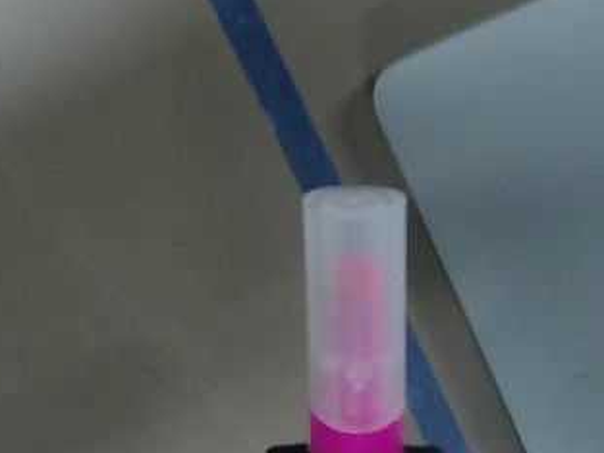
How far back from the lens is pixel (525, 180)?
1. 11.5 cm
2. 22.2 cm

2

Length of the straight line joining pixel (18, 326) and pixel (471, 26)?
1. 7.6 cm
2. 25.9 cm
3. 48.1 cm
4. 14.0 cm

4

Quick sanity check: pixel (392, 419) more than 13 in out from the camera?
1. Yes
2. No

2

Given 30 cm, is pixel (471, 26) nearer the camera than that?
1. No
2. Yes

2

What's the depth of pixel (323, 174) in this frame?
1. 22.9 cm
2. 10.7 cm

1

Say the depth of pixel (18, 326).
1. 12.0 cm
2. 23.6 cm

2

